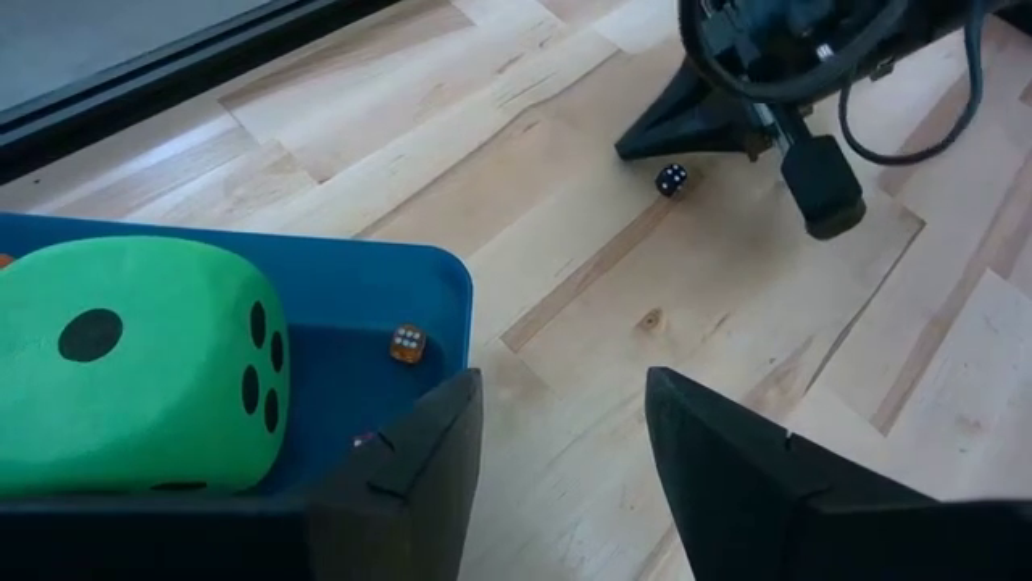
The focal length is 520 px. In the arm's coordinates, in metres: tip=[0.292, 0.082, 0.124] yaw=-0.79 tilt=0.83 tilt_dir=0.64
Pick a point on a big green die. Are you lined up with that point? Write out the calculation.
Big green die: pixel (145, 354)
Where the gripper would land, going straight down: (500, 477)
Error right in the picture ≈ -0.117 m
Error up in the picture ≈ 0.024 m
Picture right, in the arm's axes = (cos(yaw), sin(yaw)) = (cos(-0.79), sin(-0.79)) = (0.704, -0.710)
Picture up, in the arm's axes = (-sin(yaw), cos(yaw)) = (0.710, 0.704)
Move = error right · picture right + error up · picture up = -0.117 · (0.704, -0.710) + 0.024 · (0.710, 0.704) = (-0.065, 0.100) m
Target = tip + move = (0.292, 0.082) + (-0.065, 0.100) = (0.227, 0.182) m
Length of the move = √((-0.065)² + 0.100²) = 0.119 m
Lined up (within 0.02 m)? 0.119 ≥ 0.02, so no
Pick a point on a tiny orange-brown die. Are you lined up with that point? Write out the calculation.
Tiny orange-brown die: pixel (410, 338)
Where the gripper would land, going straight down: (500, 477)
Error right in the picture ≈ -0.044 m
Error up in the picture ≈ 0.059 m
Picture right, in the arm's axes = (cos(yaw), sin(yaw)) = (cos(-0.79), sin(-0.79)) = (0.704, -0.710)
Picture up, in the arm's axes = (-sin(yaw), cos(yaw)) = (0.710, 0.704)
Move = error right · picture right + error up · picture up = -0.044 · (0.704, -0.710) + 0.059 · (0.710, 0.704) = (0.011, 0.073) m
Target = tip + move = (0.292, 0.082) + (0.011, 0.073) = (0.303, 0.155) m
Length of the move = √(0.011² + 0.073²) = 0.074 m
Lined up (within 0.02 m)? 0.074 ≥ 0.02, so no
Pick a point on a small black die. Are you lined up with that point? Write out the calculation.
Small black die: pixel (671, 178)
Where the gripper would land, going straight down: (500, 477)
Error right in the picture ≈ 0.102 m
Error up in the picture ≈ 0.175 m
Picture right, in the arm's axes = (cos(yaw), sin(yaw)) = (cos(-0.79), sin(-0.79)) = (0.704, -0.710)
Picture up, in the arm's axes = (-sin(yaw), cos(yaw)) = (0.710, 0.704)
Move = error right · picture right + error up · picture up = 0.102 · (0.704, -0.710) + 0.175 · (0.710, 0.704) = (0.196, 0.051) m
Target = tip + move = (0.292, 0.082) + (0.196, 0.051) = (0.488, 0.133) m
Length of the move = √(0.196² + 0.051²) = 0.203 m
Lined up (within 0.02 m)? 0.203 ≥ 0.02, so no
